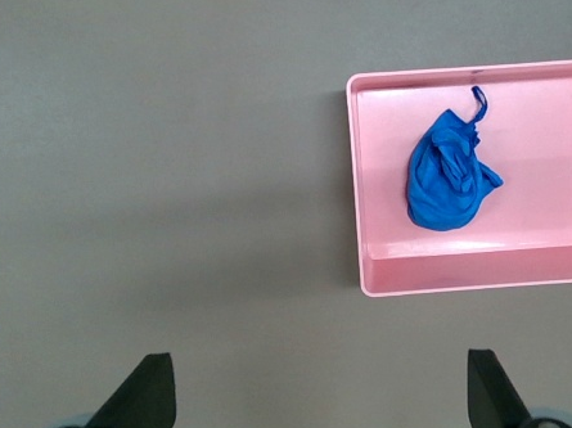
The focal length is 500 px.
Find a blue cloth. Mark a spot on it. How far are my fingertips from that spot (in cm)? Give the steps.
Where the fingertips would meet: at (321, 360), depth ≈ 16.4 cm
Blue cloth: at (449, 183), depth ≈ 58.1 cm
Forward = object depth - fingertip depth = 58.1 - 16.4 = 41.7 cm
Right of the fingertips ≈ 12.2 cm
Down from the fingertips ≈ -5.5 cm
Total distance = √(forward² + right² + down²) = √(41.7² + 12.2² + (-5.5)²) = 43.8 cm
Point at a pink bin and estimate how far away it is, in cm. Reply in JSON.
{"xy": [566, 129], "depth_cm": 60.9}
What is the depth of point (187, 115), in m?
0.61
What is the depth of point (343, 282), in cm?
63.7
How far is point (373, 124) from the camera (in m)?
0.61
